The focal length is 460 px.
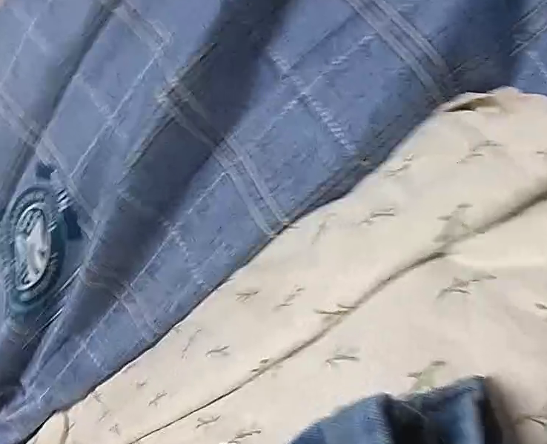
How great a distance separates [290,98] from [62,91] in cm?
23.0

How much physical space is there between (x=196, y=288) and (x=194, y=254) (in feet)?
0.092

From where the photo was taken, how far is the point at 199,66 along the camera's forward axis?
1.076 feet

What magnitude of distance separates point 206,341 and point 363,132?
188mm

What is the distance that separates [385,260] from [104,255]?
262 mm

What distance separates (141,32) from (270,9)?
0.382 feet

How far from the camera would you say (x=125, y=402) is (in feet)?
1.226

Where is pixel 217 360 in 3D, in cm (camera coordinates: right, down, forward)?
(-4.0, 9.2, 29.8)

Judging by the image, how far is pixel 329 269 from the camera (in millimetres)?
258

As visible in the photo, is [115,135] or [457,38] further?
[115,135]

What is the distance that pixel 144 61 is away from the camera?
36.4 centimetres

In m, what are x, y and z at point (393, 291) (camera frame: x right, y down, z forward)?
(0.058, 0.034, 0.213)

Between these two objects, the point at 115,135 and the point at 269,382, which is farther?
the point at 115,135

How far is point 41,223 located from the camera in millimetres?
422

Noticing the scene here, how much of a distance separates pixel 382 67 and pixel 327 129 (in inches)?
2.33

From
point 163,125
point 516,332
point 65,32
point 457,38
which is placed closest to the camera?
point 516,332

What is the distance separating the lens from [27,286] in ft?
1.381

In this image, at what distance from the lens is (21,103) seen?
40.9 centimetres

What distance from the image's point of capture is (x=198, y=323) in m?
0.353

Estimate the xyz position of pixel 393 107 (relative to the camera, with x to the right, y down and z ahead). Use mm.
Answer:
(80, -83, 307)

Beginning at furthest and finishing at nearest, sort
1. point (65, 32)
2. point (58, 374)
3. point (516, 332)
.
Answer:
point (58, 374), point (65, 32), point (516, 332)

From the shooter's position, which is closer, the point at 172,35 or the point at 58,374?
the point at 172,35

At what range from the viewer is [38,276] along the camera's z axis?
0.416 metres
